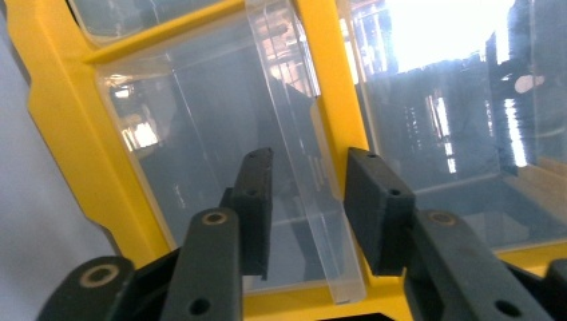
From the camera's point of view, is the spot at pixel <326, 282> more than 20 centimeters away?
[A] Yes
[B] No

[B] No

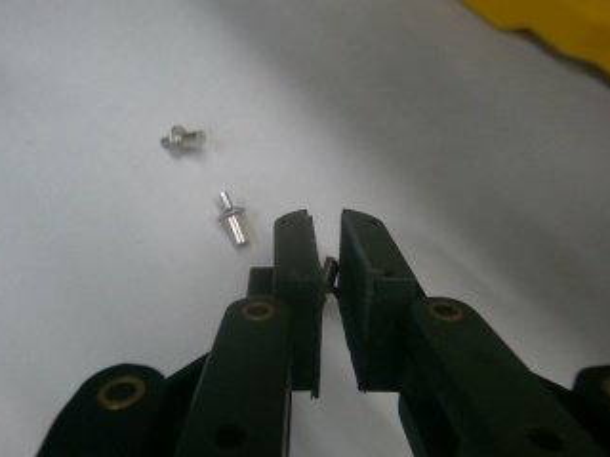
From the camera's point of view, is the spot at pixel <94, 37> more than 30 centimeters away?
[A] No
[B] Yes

[A] No

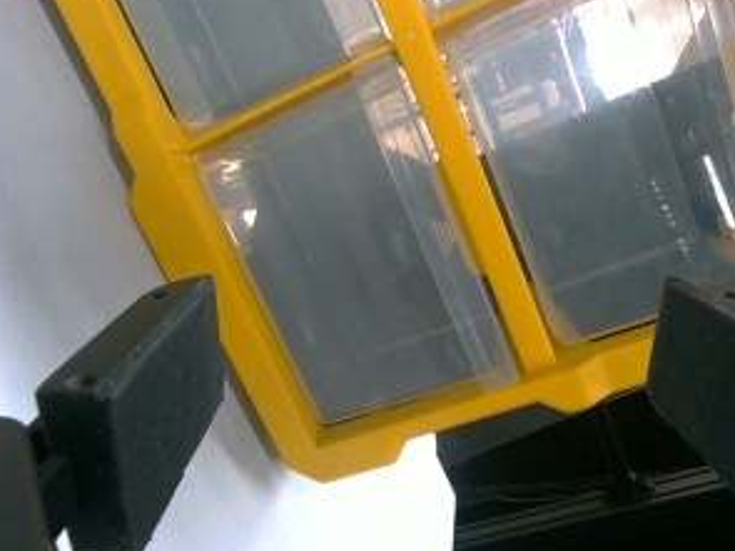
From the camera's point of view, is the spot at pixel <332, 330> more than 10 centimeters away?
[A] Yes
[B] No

[A] Yes

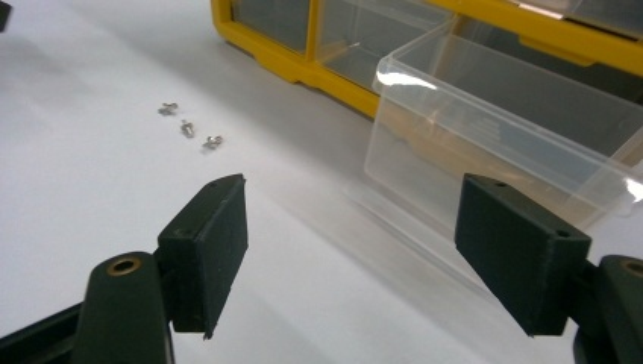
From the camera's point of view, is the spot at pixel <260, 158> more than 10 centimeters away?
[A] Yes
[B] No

[A] Yes

